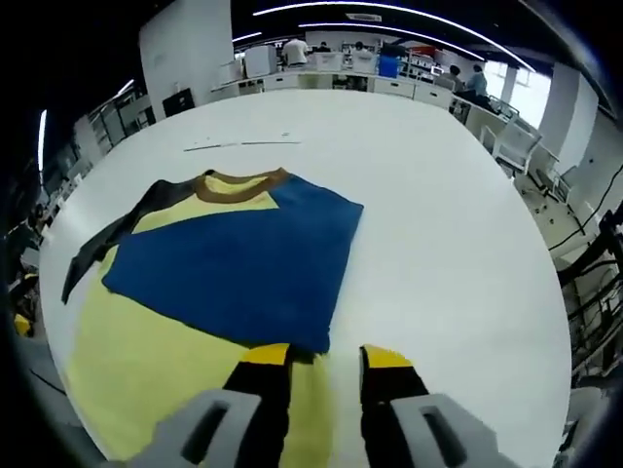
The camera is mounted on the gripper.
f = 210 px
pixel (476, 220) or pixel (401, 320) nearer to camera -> Pixel (401, 320).
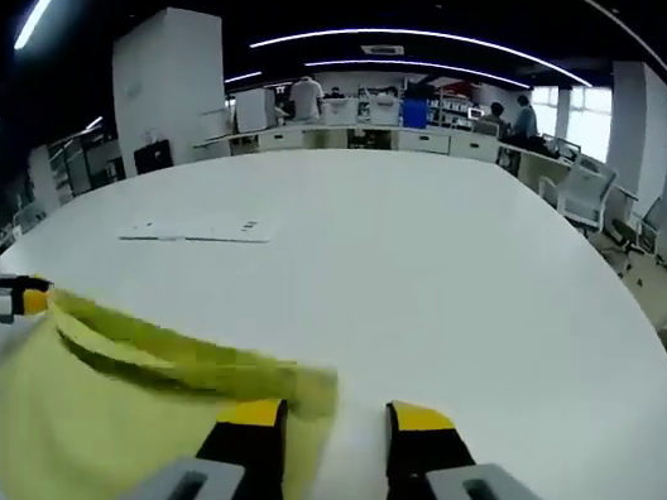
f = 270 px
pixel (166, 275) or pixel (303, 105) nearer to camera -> Pixel (166, 275).
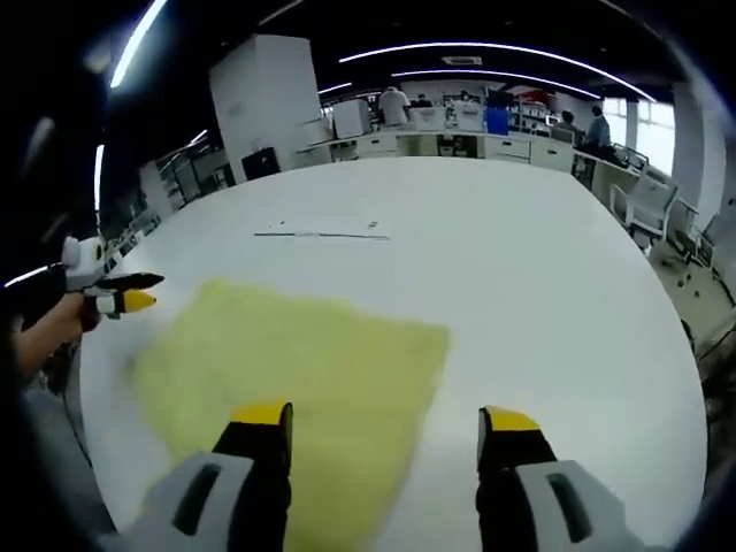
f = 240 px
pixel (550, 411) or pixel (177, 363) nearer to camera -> Pixel (550, 411).
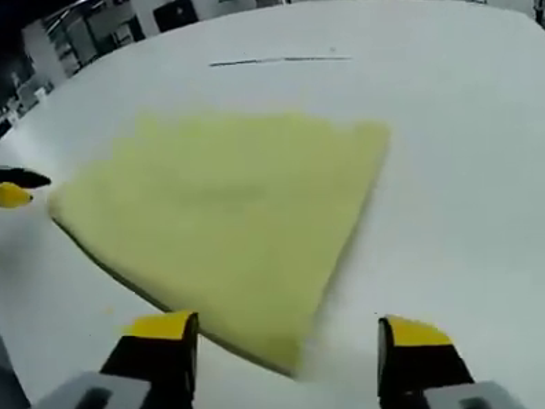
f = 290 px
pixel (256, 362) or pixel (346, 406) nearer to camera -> Pixel (346, 406).
